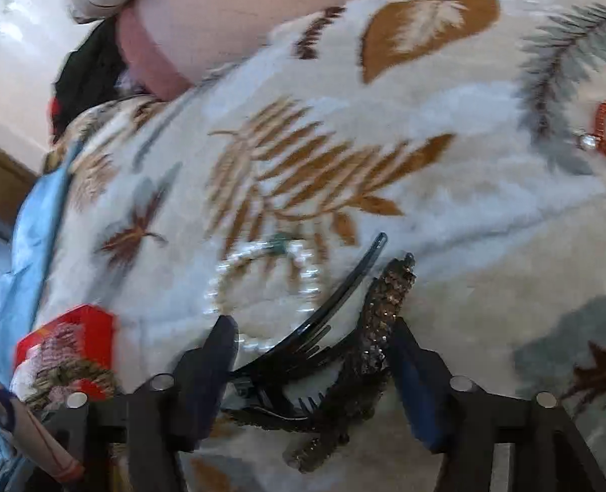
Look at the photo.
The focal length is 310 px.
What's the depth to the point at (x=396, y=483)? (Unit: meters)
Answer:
0.089 m
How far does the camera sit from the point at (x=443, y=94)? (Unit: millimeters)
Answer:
149 mm
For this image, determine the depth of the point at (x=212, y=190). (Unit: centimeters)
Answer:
21.5 cm
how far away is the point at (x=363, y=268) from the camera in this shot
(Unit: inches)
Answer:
5.1 in
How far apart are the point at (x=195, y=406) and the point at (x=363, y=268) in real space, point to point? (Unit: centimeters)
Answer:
8.8 cm
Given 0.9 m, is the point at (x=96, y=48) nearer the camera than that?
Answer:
Yes
